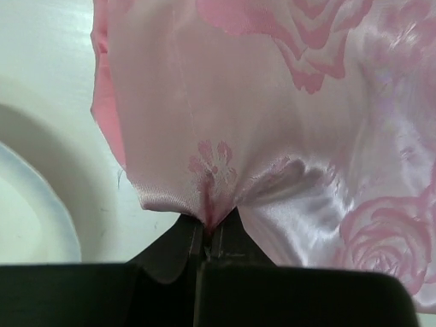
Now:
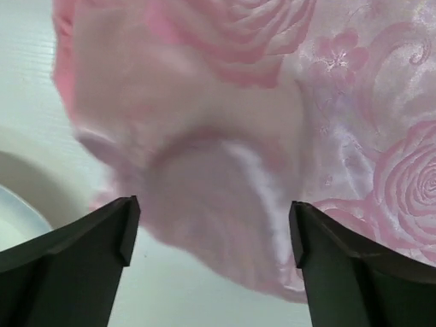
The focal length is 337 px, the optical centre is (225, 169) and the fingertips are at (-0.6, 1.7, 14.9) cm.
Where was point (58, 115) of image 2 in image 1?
[70, 71]
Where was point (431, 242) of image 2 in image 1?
out of view
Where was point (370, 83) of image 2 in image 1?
out of view
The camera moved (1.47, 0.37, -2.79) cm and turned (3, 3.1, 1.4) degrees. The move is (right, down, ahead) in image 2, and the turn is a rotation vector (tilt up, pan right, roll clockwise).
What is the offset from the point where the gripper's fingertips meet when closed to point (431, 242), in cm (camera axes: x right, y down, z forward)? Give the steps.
Same point in image 1: out of view, so can't triangulate
Depth by eye ≈ 30.5 cm
Right of the camera ≈ 18.8 cm
Down from the camera ≈ 6.6 cm
Offset = (right, down, depth) − fingertips = (18.8, 6.6, 30.5) − (-0.6, 1.7, 14.9) = (19.4, 4.9, 15.6) cm
Between the fingers? no
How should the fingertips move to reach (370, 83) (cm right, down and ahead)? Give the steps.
Same point in image 1: out of view, so can't triangulate
Depth by eye ≈ 25.7 cm
Right of the camera = (x − centre x) × depth / focal length = (370 − 225) × 25.7 / 337 = 11.1 cm
Down from the camera = (y − centre y) × depth / focal length = (83 − 169) × 25.7 / 337 = -6.6 cm
Offset = (right, down, depth) − fingertips = (11.1, -6.6, 25.7) − (-0.6, 1.7, 14.9) = (11.7, -8.3, 10.8) cm
Between the fingers? no
